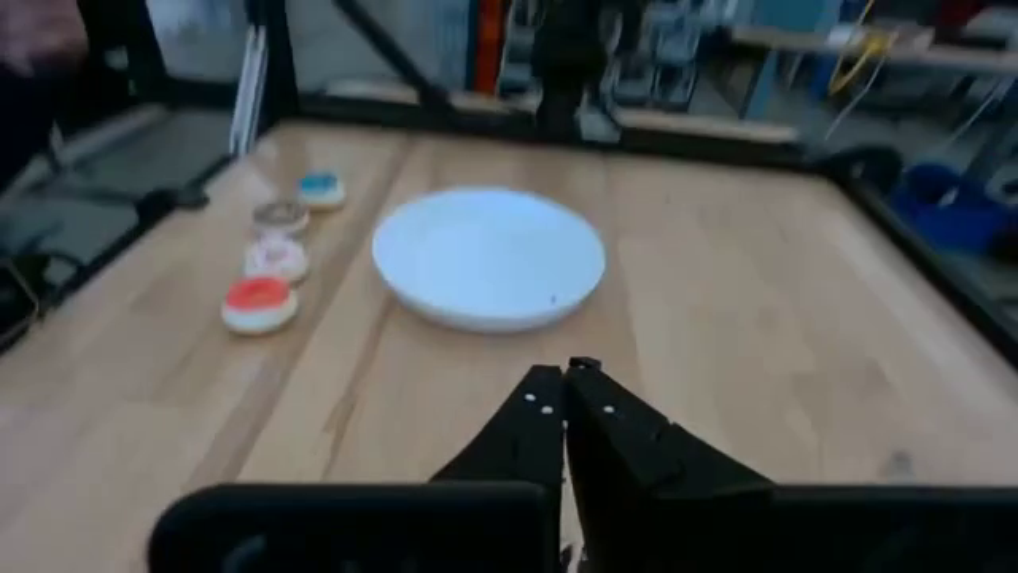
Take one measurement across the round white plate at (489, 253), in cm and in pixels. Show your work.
Actual size ≈ 19.3 cm
Opposite edges: (373, 259), (605, 259)
Size in the image = 605 - 373 = 232 px
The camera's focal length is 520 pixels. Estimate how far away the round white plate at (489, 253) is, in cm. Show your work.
Depth = focal length * actual size / size in the image = 520 * 19.3 / 232 = 43.3 cm
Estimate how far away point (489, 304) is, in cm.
40.2
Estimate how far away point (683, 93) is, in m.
2.13
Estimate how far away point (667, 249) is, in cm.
49.9
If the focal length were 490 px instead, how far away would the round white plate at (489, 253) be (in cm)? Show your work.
Depth = focal length * actual size / size in the image = 490 * 19.3 / 232 = 40.8 cm
